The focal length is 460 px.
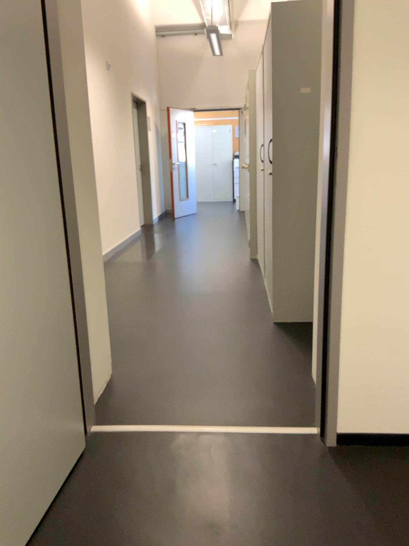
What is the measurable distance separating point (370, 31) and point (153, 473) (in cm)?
157

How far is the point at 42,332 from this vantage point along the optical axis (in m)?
1.36

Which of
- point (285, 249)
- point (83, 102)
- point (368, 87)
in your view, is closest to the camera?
point (368, 87)

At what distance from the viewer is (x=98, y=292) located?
6.91 feet

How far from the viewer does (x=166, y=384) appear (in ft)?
7.19

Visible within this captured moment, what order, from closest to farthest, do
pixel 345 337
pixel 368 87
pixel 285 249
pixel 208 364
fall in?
pixel 368 87
pixel 345 337
pixel 208 364
pixel 285 249

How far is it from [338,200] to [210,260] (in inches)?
131

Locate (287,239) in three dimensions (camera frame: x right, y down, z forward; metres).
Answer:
(0.52, -0.18, 2.86)

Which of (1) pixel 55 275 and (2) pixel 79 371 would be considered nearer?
(1) pixel 55 275

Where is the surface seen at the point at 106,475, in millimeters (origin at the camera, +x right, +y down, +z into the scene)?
(-331, 710, 1559)

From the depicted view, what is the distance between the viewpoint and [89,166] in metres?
1.99

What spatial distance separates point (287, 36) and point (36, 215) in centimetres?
197

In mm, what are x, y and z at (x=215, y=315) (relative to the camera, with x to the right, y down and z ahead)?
(80, 335, 3158)

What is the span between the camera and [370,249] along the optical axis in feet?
4.99

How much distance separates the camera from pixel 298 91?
263 centimetres

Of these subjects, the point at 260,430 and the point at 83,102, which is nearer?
the point at 260,430

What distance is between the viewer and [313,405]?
1.91m

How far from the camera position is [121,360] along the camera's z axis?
2.47 meters

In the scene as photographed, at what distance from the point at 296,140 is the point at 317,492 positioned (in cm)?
193

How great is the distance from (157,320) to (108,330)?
35 cm

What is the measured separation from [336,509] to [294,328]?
5.11 ft

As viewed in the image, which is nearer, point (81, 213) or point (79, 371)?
point (79, 371)

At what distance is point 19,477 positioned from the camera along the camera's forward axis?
4.07ft
